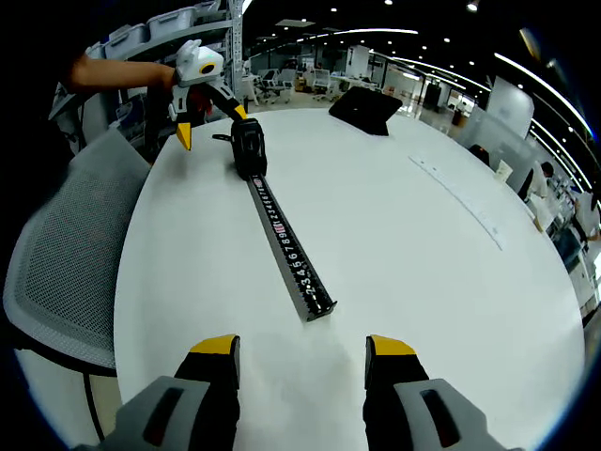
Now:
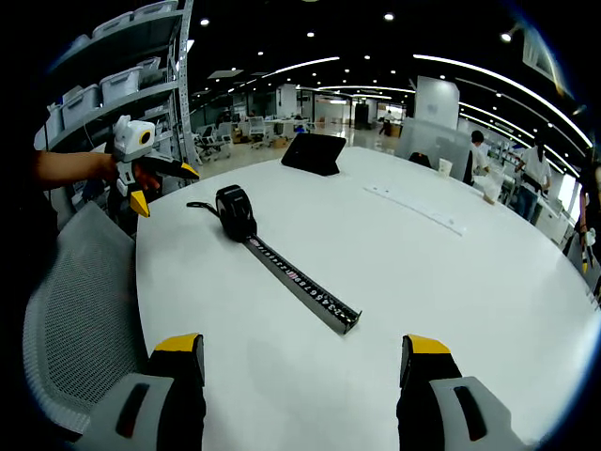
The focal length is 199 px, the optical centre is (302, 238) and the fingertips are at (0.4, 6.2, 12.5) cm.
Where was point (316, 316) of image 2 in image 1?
[286, 287]
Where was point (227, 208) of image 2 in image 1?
[236, 140]
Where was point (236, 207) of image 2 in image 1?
[245, 140]
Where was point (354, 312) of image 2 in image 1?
[329, 299]
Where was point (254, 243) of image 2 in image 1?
[256, 184]
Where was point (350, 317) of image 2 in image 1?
[322, 303]
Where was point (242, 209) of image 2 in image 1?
[251, 143]
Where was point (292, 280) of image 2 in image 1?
[275, 234]
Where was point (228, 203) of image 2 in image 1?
[238, 135]
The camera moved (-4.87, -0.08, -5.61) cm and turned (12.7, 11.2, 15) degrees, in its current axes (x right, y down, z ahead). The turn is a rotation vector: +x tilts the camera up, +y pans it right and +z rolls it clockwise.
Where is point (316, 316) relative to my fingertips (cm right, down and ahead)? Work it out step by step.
Match in image 1: (286, 287)
Lens distortion: small
Corrected for the turn = (286, 287) rotated by (-12.7, -11.2, -15) degrees = (264, 348)
Disparity in x = 264 - 316 = -52 px
Pixels from centre = 264 - 302 = -38 px
Depth = (focal length * move right - pixels from centre * move ahead) / disparity = (199 * (-4.87) - (-38) * (-5.61)) / (-52) = (-969.13 - 213.18) / (-52) = -1182.31 / (-52) = 22.7 cm
Right of the camera ~ 1.8 cm
Down from the camera ~ 9.3 cm
From the fingertips = (right, down, depth) - fingertips = (1.8, 9.3, 22.7) - (0.4, 6.2, 12.5) = (1.4, 3.1, 10.2) cm
Between the fingers? no
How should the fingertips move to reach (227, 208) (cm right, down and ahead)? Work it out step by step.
Match in image 1: (236, 140)
Lens distortion: too large to triangulate
Depth by eye ~ 31.6 cm
Right of the camera ~ -12.5 cm
Down from the camera ~ -5.2 cm
From the fingertips = (right, down, depth) - fingertips = (-12.5, -5.2, 31.6) - (0.4, 6.2, 12.5) = (-12.9, -11.4, 19.1) cm
Between the fingers? no
